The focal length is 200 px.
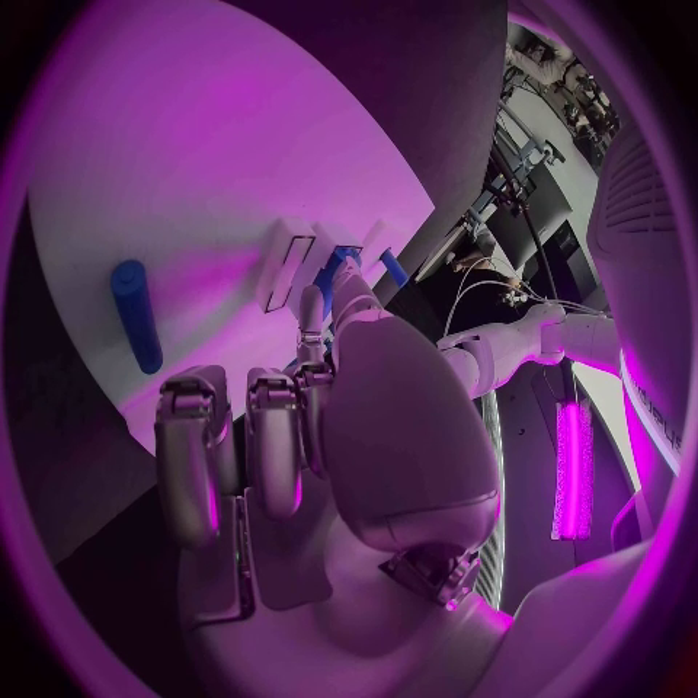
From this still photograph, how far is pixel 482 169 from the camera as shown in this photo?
292 millimetres

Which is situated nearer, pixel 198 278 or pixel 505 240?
pixel 198 278

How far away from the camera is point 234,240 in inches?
3.33

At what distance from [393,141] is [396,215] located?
94 millimetres

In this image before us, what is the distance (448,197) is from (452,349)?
230mm

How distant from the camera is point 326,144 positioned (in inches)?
3.10

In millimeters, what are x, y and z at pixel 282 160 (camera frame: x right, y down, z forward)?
(-28, -69, 71)

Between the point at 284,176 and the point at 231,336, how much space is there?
104 millimetres

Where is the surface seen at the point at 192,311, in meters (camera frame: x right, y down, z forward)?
(-0.086, -0.017, 0.092)

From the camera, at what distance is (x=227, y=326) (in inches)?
5.03

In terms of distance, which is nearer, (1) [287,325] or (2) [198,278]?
(2) [198,278]

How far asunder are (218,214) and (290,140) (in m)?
0.04

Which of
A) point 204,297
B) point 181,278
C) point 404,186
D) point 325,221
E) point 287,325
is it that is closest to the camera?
point 181,278

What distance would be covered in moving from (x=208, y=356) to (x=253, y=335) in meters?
0.04

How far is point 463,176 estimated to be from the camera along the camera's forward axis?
0.26 meters

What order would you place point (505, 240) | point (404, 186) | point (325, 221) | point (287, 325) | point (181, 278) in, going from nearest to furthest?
1. point (181, 278)
2. point (325, 221)
3. point (404, 186)
4. point (287, 325)
5. point (505, 240)

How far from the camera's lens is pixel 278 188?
0.266 ft

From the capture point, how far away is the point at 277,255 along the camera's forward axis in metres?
0.11

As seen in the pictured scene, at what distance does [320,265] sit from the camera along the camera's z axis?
0.13 meters

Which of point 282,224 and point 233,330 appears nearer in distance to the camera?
point 282,224

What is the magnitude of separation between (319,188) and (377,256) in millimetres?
142

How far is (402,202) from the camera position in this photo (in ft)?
0.60

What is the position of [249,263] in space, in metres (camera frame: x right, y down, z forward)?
(-0.055, -0.040, 0.104)
